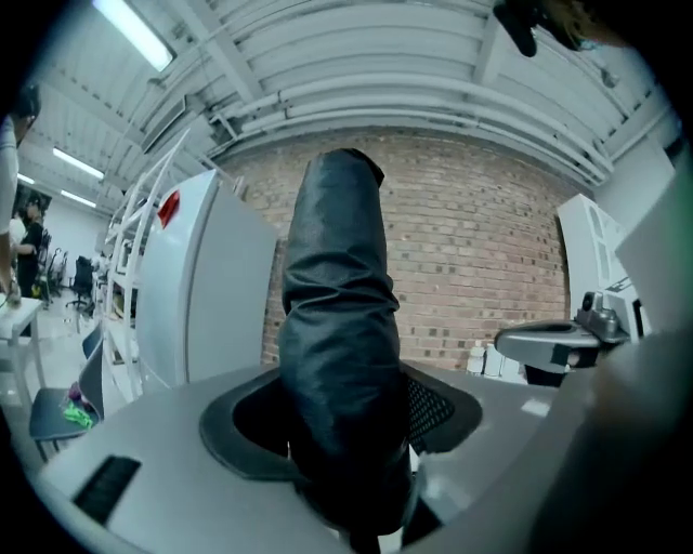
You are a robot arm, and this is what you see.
Compare the depth of the spot at x=328, y=299 and the spot at x=246, y=201. Which is farther?
=> the spot at x=246, y=201
For my depth test, please say which of the point at x=341, y=347 and the spot at x=266, y=274 is the farther object.
=> the spot at x=266, y=274
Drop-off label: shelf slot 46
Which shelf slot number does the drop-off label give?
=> The label gives shelf slot 46.
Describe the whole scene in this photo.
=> A fisheye view shows an indoor workspace with a brick wall, a white ceiling with pipes and beams, and bright strip lights. A dark, wrinkled, sleeve-like object stands upright in the middle, rising from a grey surface with a black-rimmed opening. To the left are a tall white cabinet or fridge, a white rack, a chair and some people.
Let me know the depth of the spot at x=209, y=356.
=> 53.6 centimetres
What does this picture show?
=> It shows a dark, wrinkled, upright object on a grey surface in a room with a brick wall and a white ceiling.
